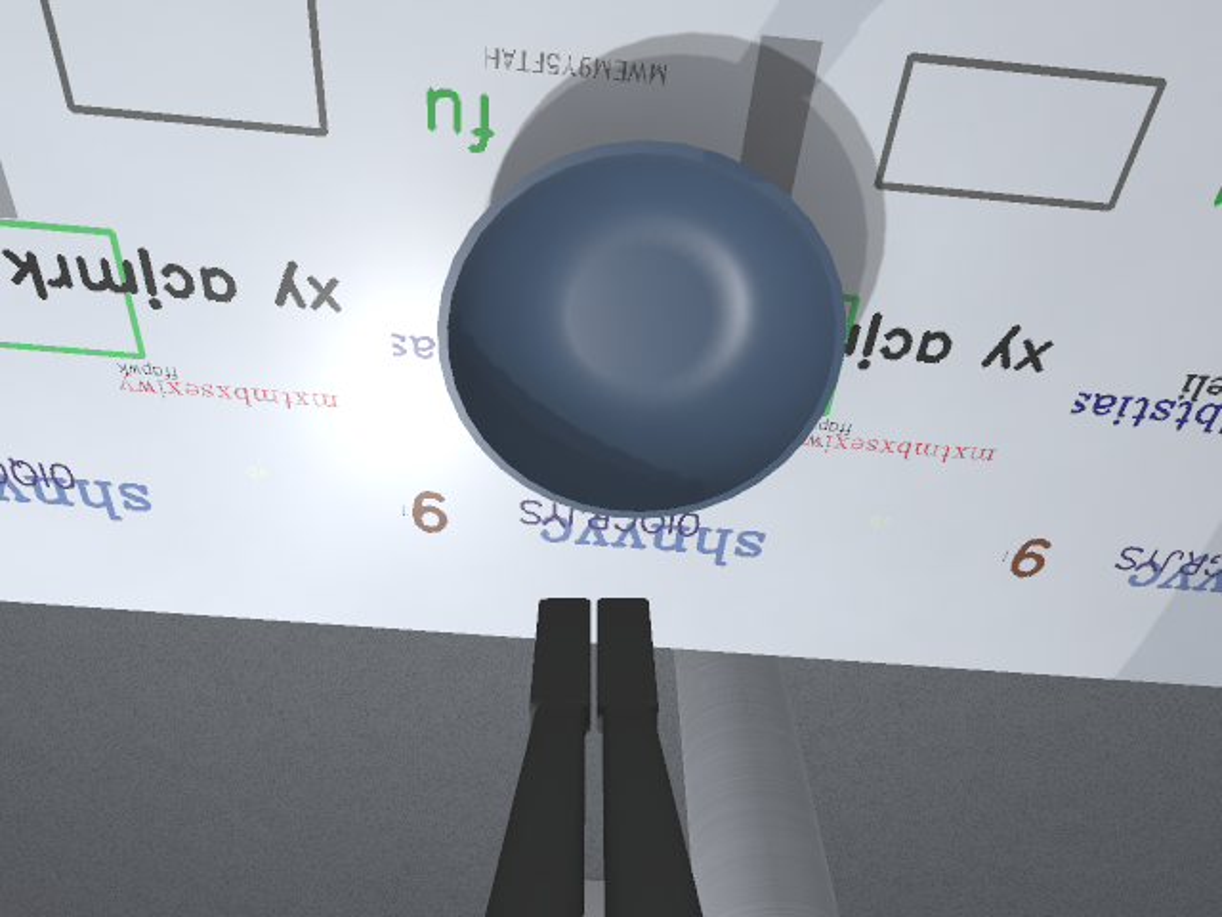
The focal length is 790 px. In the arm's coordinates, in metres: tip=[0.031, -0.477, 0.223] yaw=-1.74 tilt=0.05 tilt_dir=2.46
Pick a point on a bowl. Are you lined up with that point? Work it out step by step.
Bowl: at (642, 329)
Spot straight below the gripper: (605, 319)
Gap right in the picture ≈ 0.013 m
Gap up in the picture ≈ -0.004 m
Picture right, in the arm's axes = (cos(yaw), sin(yaw)) = (cos(-1.74), sin(-1.74)) = (-0.168, -0.986)
Picture up, in the arm's axes = (-sin(yaw), cos(yaw)) = (0.986, -0.168)
Move = gap right × picture right + gap up × picture up = 0.013 × (-0.168, -0.986) + (-0.004) × (0.986, -0.168) = (-0.006, -0.012) m
Target = tip + move = (0.031, -0.477) + (-0.006, -0.012) = (0.025, -0.489) m
Distance to move = √((-0.006)² + (-0.012)²) = 0.013 m
Lined up (within 0.02 m)? 0.013 < 0.02, so yes
